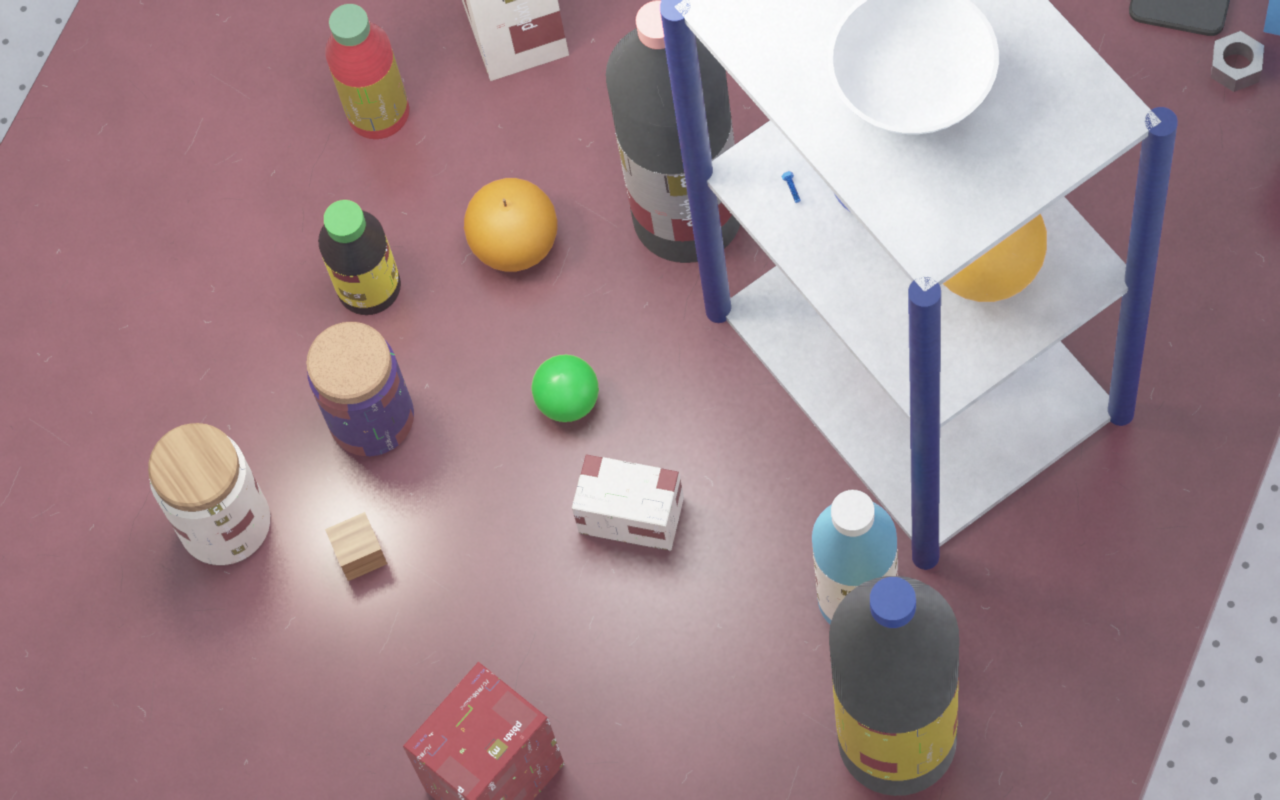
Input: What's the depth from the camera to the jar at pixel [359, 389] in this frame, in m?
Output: 2.4 m
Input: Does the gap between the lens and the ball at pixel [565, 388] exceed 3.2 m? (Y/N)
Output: N
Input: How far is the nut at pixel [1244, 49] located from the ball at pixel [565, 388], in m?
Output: 0.6 m
